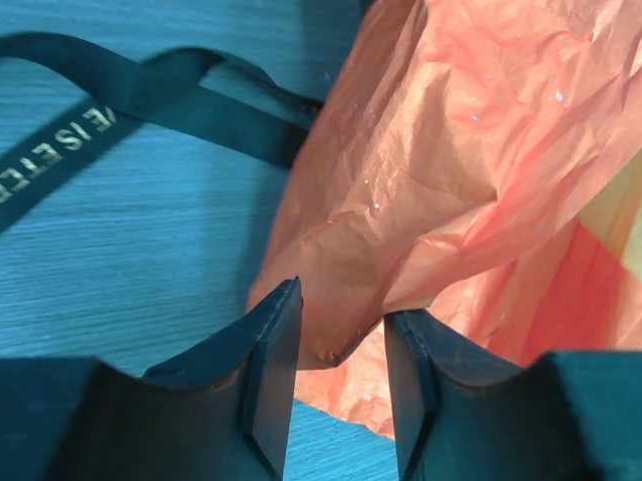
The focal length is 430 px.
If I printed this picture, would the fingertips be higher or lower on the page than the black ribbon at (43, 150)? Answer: In the picture, the fingertips appear lower than the black ribbon at (43, 150).
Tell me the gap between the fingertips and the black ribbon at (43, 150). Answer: Distance is 6.0 inches.
